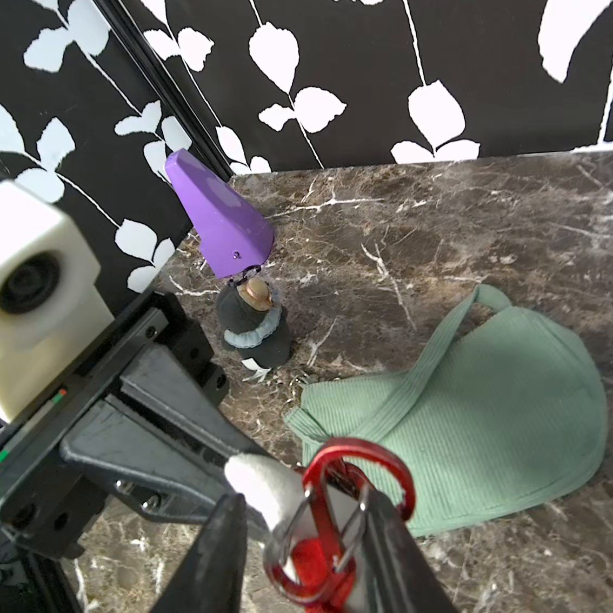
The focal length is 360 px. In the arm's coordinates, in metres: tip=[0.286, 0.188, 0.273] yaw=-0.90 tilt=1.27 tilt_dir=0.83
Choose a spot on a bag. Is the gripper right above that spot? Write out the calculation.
Bag: pixel (492, 418)
Where the gripper would land: below the image
Offset right in the image ≈ 0.061 m
Offset up in the image ≈ 0.112 m
Image right, in the arm's axes = (cos(yaw), sin(yaw)) = (cos(-0.90), sin(-0.90)) = (0.622, -0.783)
Image up, in the arm's axes = (-sin(yaw), cos(yaw)) = (0.783, 0.622)
Move = offset right × image right + offset up × image up = 0.061 × (0.622, -0.783) + 0.112 × (0.783, 0.622) = (0.126, 0.022) m
New position = tip + move = (0.286, 0.188) + (0.126, 0.022) = (0.412, 0.210) m
Length of the move = √(0.126² + 0.022²) = 0.128 m
Lined up (within 0.02 m)? 0.128 ≥ 0.02, so no
